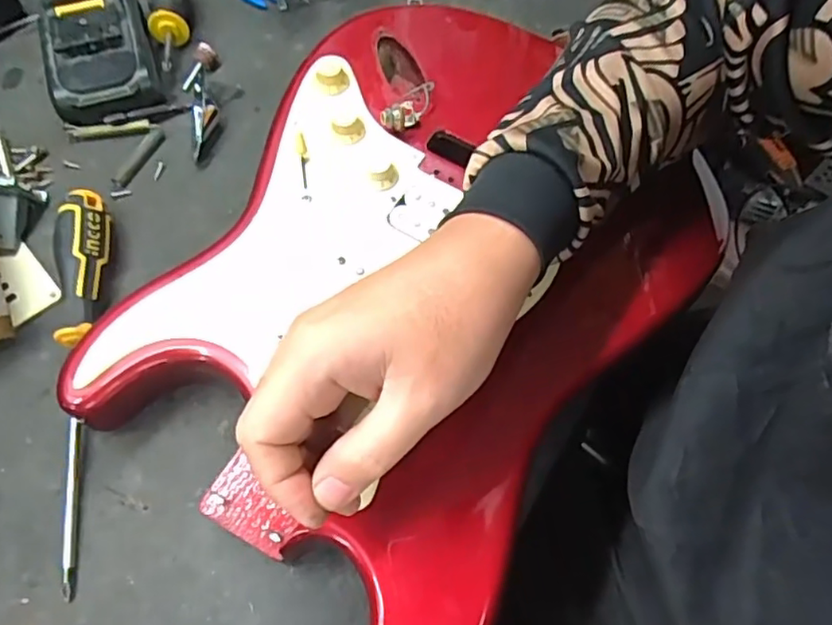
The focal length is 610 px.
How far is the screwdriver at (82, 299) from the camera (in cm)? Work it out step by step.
Edge pixels: (69, 190), (69, 603)
Physical size across the line of sight ~ 24.5 cm
Size in the image = 603 - 190 = 413 px
Distance from the camera = focal length * physical size / size in the image = 610 * 24.5 / 413 = 36.2 cm
